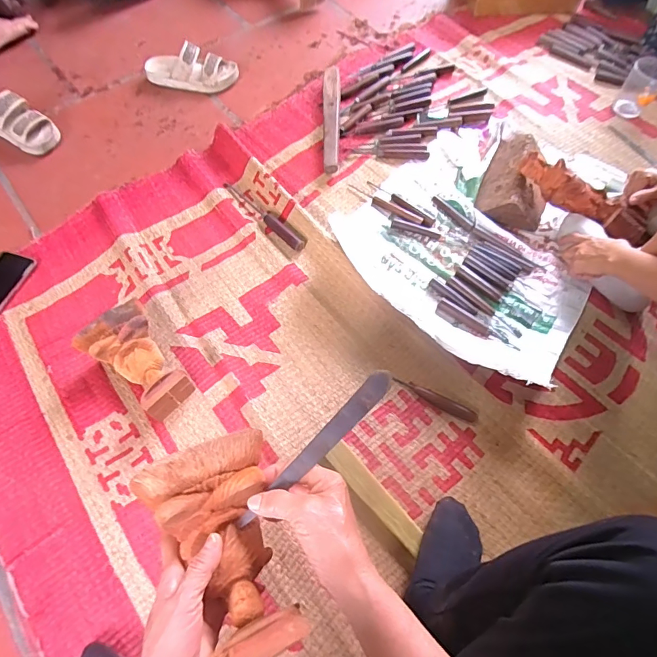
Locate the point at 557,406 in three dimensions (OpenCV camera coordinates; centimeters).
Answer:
(38.8, 13.3, 70.8)

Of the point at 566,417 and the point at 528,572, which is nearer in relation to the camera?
the point at 528,572

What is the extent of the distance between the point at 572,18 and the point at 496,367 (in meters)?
1.098

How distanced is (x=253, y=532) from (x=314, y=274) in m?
0.518

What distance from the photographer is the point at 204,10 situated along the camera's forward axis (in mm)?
1164

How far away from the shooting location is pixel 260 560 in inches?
15.16

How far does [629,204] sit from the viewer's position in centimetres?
78.0

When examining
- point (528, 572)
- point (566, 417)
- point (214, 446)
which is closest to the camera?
point (528, 572)

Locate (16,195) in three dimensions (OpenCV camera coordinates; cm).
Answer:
(-64.9, -27.7, 87.0)

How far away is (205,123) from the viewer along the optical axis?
0.988m

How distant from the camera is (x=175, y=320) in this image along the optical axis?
0.762 m

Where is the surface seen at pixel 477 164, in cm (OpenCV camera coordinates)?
(32.7, -35.9, 91.7)

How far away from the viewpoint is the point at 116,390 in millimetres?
698

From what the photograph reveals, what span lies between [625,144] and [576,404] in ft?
2.184

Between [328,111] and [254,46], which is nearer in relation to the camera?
[328,111]

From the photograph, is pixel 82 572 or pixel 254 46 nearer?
pixel 82 572

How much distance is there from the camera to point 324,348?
754mm

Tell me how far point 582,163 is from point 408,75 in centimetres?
46.6

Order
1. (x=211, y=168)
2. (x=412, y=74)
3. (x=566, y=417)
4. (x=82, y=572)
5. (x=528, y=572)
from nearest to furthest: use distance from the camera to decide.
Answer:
(x=528, y=572)
(x=82, y=572)
(x=566, y=417)
(x=211, y=168)
(x=412, y=74)

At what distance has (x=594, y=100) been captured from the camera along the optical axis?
102.3cm

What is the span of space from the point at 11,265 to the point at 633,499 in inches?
44.75

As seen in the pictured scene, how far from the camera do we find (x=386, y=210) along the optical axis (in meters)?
0.876

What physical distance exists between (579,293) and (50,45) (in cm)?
138.4
